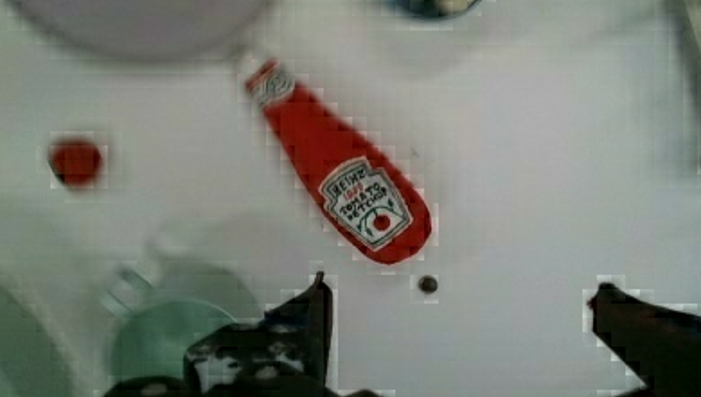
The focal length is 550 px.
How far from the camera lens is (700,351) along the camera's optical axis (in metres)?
0.121

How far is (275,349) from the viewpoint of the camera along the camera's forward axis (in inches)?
4.50

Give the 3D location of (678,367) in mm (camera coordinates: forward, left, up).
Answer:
(129, -76, -39)

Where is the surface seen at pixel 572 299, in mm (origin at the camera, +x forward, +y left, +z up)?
(443, -177, -80)

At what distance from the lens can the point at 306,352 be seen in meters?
0.113

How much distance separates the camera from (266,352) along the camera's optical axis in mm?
113

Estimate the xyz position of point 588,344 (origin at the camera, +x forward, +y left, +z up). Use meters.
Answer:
(0.440, -0.188, -0.115)

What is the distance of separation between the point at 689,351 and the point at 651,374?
0.021 m

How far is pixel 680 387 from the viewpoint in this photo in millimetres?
128

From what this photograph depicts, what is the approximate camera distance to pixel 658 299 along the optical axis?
442 mm

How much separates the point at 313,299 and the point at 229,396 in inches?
1.70

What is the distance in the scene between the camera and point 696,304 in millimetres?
442

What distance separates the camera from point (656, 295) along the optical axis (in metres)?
0.442

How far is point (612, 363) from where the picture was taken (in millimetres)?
436
